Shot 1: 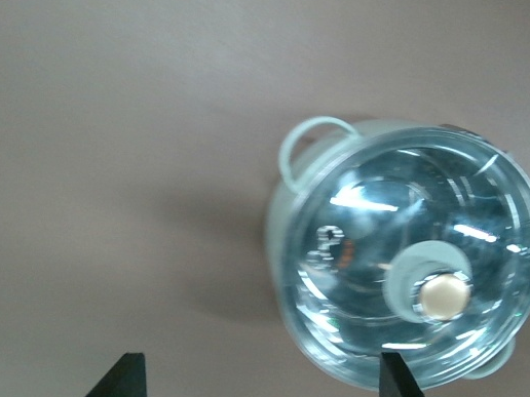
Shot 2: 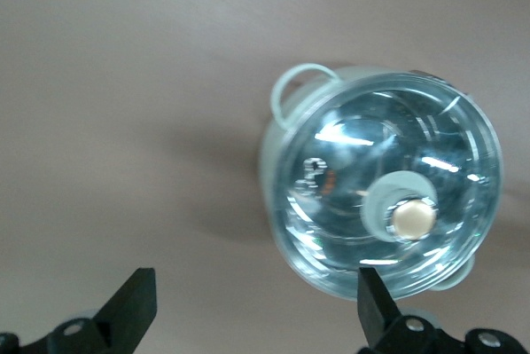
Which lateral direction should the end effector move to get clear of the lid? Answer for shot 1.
left
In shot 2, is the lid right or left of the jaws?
right
